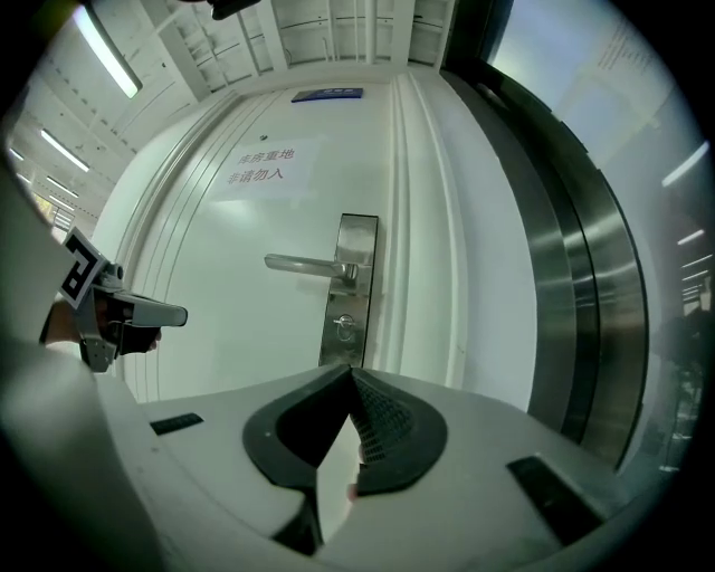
Please tell me the depth of the handle as seen from the camera. A rough figure will do. Tell me briefly. Don't guess: give 'unknown' if it isn't shown. Around 220 mm.
Find the lock plate and give the pixel. Don't guess: give 'unknown' if it isn't shown. column 339, row 352
